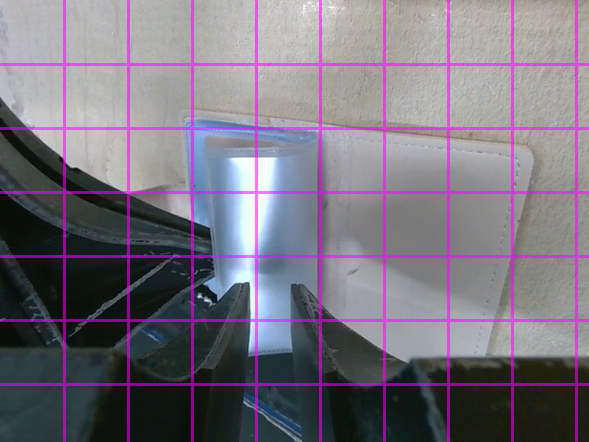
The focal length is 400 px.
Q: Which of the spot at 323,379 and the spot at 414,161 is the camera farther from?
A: the spot at 414,161
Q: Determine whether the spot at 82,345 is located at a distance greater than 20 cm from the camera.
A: no
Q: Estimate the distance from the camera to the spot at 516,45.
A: approximately 11.8 cm
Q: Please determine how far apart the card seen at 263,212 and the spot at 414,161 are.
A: approximately 5.9 cm
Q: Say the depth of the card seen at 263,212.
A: approximately 15.7 cm
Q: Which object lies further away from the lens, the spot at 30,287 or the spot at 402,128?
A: the spot at 402,128
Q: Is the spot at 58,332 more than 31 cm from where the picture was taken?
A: no
